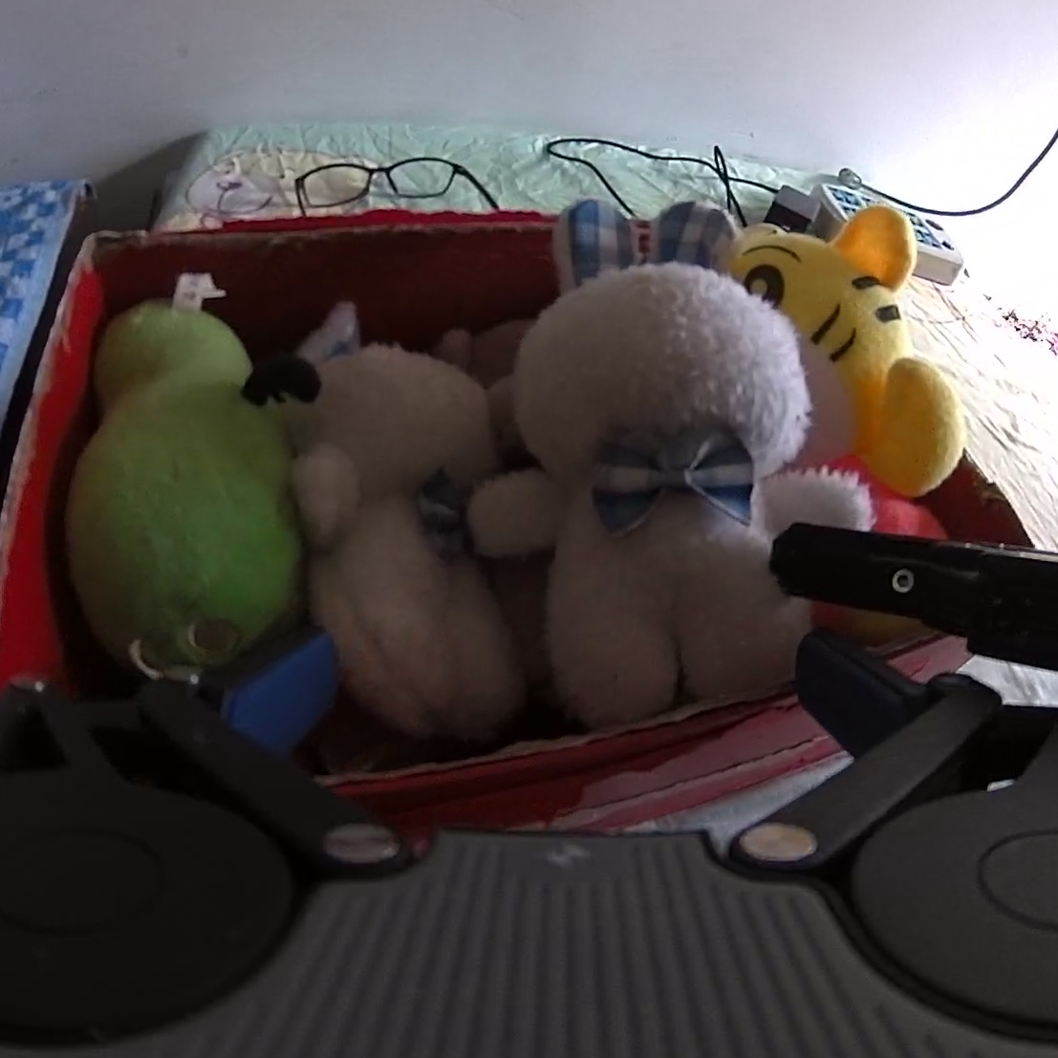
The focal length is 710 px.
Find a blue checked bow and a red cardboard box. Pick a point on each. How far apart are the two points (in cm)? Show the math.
Blue checked bow: pixel (665, 457), depth ≈ 16.8 cm
Red cardboard box: pixel (46, 420), depth ≈ 15.1 cm
Offset across the image ≈ 16.3 cm
Depth offset = 16.8 - 15.1 = 1.7 cm
Total distance = √(offset across the image² + depth offset²) = √(16.3² + 1.7²) = 16.4 cm
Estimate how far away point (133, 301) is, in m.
0.211
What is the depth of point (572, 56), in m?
0.597
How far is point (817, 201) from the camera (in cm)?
61.5
